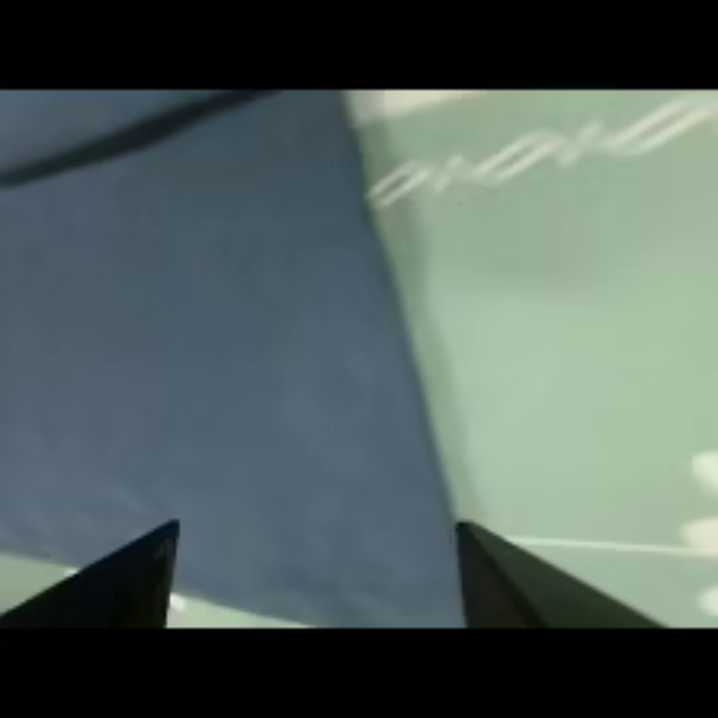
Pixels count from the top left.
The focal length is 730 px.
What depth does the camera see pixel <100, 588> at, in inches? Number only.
5.8
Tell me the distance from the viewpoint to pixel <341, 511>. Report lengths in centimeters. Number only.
28.1
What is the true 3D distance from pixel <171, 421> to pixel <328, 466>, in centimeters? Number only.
7.6
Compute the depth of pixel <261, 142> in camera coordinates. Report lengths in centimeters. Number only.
23.8
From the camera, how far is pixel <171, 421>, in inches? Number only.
12.2
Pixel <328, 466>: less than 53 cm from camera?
yes
